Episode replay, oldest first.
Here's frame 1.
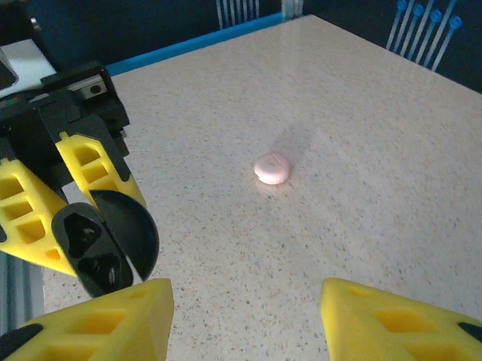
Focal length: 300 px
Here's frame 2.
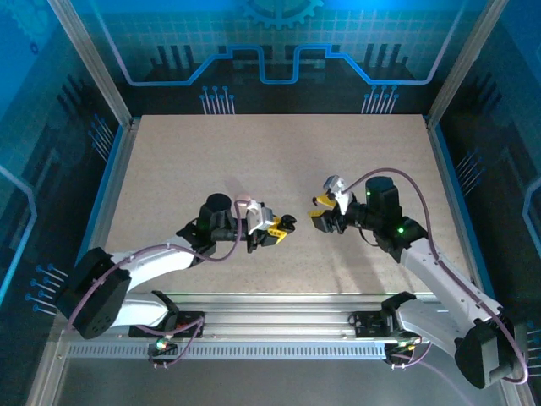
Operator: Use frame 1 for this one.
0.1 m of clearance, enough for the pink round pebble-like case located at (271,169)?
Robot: yes
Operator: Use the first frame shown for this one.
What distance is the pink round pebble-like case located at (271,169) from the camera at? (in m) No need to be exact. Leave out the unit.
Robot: 0.39
